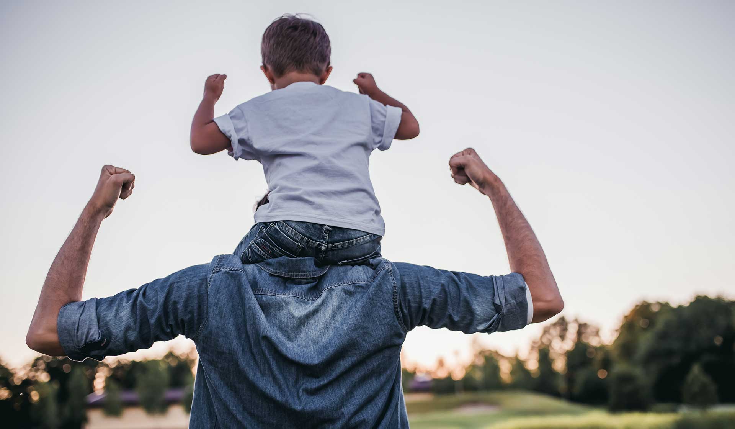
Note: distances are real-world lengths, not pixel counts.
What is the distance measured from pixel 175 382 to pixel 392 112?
47039mm

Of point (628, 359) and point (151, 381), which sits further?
point (628, 359)

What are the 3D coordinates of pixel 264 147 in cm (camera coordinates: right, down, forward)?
(-35, -23, 195)

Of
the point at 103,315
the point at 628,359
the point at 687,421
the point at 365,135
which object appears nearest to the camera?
the point at 103,315

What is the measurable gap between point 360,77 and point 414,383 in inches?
2485

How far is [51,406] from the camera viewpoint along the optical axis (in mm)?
34281

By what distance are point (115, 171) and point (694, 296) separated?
53.3 metres

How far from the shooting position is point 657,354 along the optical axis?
45500 mm

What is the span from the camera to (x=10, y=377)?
41.8 ft

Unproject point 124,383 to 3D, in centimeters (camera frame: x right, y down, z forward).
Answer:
(-1920, 1331, 4569)

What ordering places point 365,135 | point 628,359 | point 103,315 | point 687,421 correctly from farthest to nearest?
1. point 628,359
2. point 687,421
3. point 365,135
4. point 103,315

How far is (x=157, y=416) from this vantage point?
4494 centimetres

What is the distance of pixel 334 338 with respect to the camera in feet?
5.57

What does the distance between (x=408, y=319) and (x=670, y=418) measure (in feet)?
151

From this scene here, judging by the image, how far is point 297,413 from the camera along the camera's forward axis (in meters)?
1.64

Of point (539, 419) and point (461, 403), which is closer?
point (539, 419)

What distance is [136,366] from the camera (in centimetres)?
4497

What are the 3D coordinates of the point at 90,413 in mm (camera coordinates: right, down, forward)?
(-19671, 14078, 41062)

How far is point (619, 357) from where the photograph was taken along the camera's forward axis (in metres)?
53.8

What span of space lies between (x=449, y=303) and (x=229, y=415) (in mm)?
736

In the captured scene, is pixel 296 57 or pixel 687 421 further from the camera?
pixel 687 421

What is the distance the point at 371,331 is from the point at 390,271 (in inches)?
7.7

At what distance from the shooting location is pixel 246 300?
1700mm
